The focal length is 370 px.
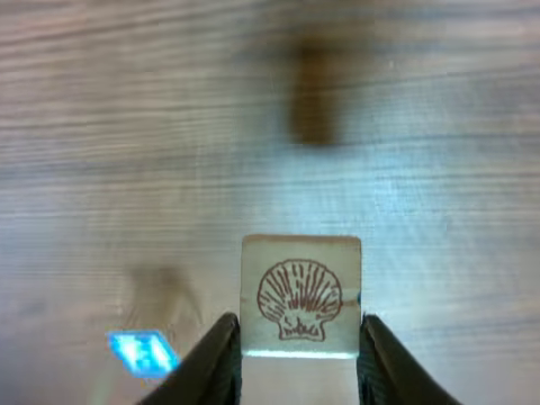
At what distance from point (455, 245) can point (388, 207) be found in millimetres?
37

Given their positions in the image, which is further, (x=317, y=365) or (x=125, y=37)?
(x=317, y=365)

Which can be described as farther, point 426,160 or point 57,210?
point 57,210

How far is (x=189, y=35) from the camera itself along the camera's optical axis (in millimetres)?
124

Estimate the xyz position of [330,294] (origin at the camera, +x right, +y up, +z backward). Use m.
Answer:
(0.015, -0.022, -0.088)

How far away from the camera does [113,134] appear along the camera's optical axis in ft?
0.501

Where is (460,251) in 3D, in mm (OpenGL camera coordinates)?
(85, -22, -156)

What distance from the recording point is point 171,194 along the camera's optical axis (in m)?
0.165

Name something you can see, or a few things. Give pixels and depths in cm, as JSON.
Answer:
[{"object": "shell block", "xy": [300, 295], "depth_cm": 8.8}, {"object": "table", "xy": [483, 169], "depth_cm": 13.2}]

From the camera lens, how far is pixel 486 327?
18.2cm

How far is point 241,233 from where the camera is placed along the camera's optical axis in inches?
6.77

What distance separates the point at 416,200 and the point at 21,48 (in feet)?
0.522

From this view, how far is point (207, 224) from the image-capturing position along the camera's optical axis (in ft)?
0.566

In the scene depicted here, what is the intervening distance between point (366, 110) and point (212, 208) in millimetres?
80

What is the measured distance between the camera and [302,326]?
0.286 ft

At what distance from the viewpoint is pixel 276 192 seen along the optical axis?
155mm

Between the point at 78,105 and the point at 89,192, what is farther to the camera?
the point at 89,192

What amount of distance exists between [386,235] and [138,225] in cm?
11.6
